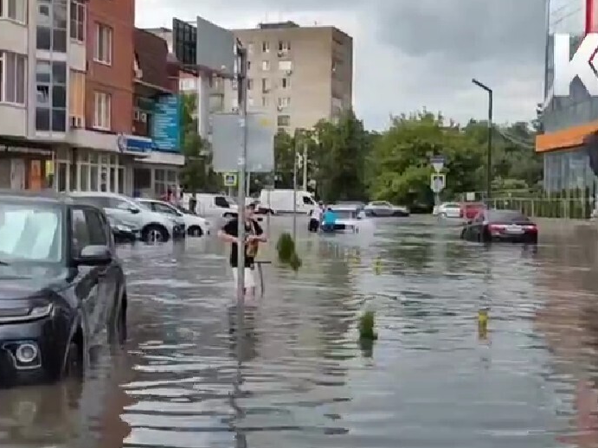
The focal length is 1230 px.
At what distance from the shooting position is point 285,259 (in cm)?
2728

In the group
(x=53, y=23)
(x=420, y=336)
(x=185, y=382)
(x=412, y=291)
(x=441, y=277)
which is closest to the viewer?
(x=185, y=382)

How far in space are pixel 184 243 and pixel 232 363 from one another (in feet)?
94.5

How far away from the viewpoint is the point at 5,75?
150ft

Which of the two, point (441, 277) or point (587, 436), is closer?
point (587, 436)

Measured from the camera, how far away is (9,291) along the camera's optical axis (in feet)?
29.4

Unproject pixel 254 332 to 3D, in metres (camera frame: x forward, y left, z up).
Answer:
(14.19, 0.51, -1.26)

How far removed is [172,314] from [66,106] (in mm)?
34299

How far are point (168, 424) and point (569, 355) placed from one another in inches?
214

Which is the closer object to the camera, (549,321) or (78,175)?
(549,321)

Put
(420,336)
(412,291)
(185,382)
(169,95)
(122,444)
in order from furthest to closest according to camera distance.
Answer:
1. (169,95)
2. (412,291)
3. (420,336)
4. (185,382)
5. (122,444)

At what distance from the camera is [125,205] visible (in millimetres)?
42823

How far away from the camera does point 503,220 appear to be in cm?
4215

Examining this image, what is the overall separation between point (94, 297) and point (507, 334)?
5.55 metres

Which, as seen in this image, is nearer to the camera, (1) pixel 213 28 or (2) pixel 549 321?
(1) pixel 213 28

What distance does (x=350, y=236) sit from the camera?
49.0 metres

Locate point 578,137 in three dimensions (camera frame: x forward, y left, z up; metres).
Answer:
(59.90, -13.59, 4.23)

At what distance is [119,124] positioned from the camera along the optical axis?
57.7 metres

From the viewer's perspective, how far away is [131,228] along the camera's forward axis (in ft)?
137

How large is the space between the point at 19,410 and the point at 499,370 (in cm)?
462

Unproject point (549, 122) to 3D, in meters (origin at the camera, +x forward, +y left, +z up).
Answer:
(69.16, -14.09, 5.71)

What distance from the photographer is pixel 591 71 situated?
2103 inches

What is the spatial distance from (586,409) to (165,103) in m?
59.0
